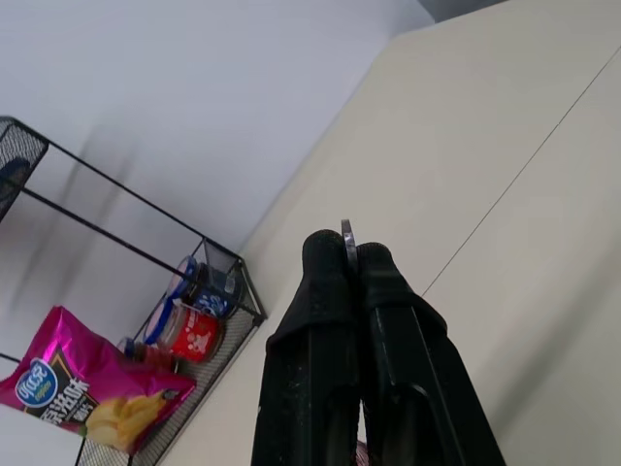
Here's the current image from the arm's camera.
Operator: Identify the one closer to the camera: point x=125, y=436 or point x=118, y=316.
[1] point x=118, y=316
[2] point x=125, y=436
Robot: [2] point x=125, y=436
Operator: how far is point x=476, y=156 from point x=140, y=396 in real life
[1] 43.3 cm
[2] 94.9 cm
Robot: [1] 43.3 cm
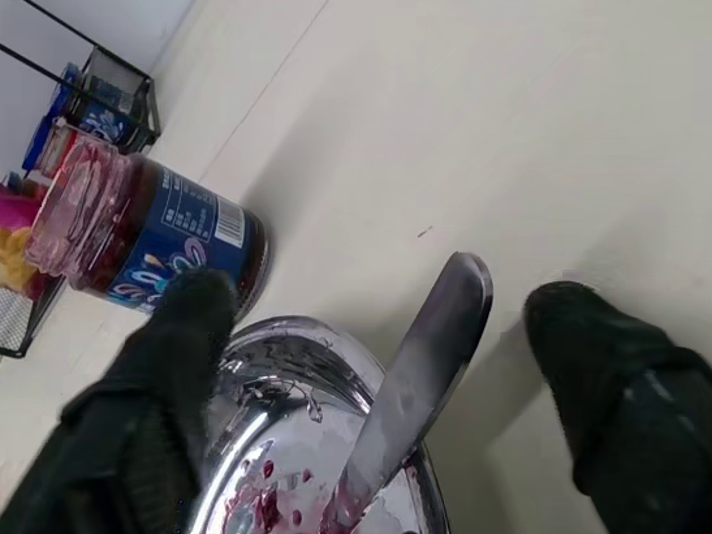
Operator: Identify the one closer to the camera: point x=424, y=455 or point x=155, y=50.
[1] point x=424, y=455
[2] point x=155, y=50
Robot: [1] point x=424, y=455
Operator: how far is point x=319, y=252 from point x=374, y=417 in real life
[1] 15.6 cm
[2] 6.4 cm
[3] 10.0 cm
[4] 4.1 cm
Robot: [3] 10.0 cm
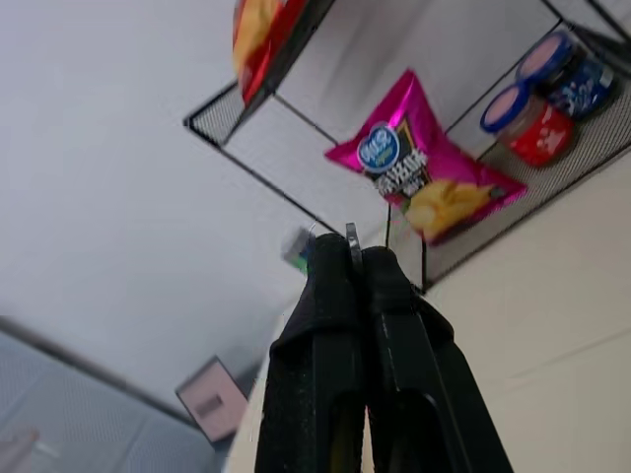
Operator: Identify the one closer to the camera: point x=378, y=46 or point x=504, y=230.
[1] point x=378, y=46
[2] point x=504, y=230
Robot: [2] point x=504, y=230
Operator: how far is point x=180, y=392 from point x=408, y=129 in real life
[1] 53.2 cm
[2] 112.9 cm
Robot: [2] 112.9 cm
